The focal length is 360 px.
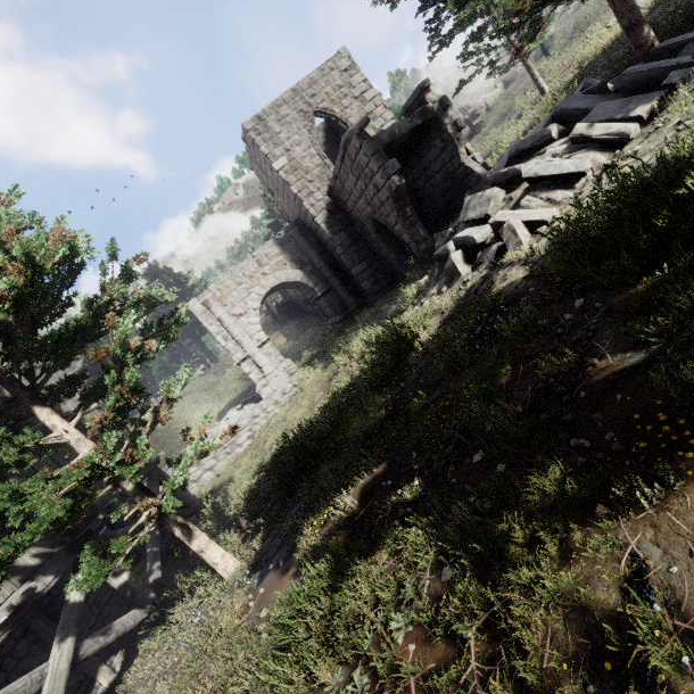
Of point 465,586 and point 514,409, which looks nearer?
point 465,586

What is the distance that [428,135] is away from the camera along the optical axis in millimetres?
13392

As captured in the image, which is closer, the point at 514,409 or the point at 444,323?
the point at 514,409

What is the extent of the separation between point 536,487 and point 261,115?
18041mm

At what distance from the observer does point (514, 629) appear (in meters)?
2.18

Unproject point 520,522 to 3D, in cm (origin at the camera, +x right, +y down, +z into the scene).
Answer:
(118, 120, 253)

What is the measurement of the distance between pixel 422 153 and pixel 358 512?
46.5ft

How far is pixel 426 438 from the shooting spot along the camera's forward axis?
14.7 ft

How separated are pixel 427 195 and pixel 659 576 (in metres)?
16.5

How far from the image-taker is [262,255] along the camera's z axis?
732 inches

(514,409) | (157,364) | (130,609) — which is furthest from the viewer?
(157,364)

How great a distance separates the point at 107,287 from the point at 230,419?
1441 centimetres

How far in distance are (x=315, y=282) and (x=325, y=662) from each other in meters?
17.1

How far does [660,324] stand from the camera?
2787mm

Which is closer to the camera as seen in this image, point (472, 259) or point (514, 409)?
point (514, 409)

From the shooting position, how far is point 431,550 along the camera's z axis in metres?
3.17

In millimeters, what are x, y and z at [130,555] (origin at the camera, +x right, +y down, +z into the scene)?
(-3614, 3465, 6055)

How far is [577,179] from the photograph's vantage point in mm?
6510

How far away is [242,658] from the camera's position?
4122mm

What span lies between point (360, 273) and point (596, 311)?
1378 cm

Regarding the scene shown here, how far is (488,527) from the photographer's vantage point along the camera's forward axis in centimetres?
269

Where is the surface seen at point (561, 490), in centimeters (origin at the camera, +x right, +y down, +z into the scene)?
(147, 98, 254)

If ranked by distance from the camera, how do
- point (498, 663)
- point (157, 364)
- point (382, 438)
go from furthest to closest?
point (157, 364), point (382, 438), point (498, 663)
